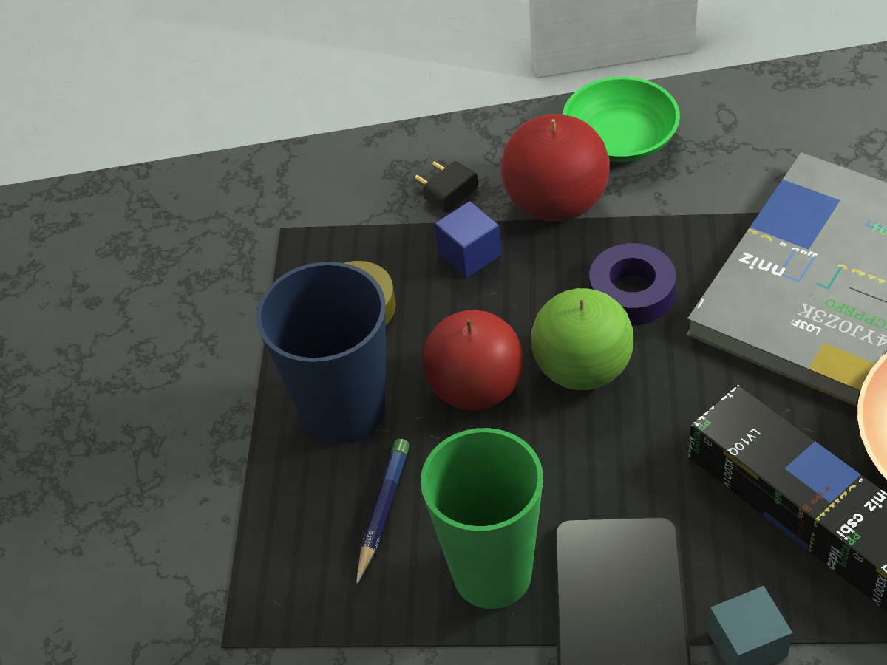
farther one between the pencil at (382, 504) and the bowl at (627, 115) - the bowl
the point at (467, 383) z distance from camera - 37.2 inches
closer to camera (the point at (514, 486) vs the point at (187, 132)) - the point at (514, 486)
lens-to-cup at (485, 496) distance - 34.8 inches
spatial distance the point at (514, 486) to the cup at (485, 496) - 1.0 inches
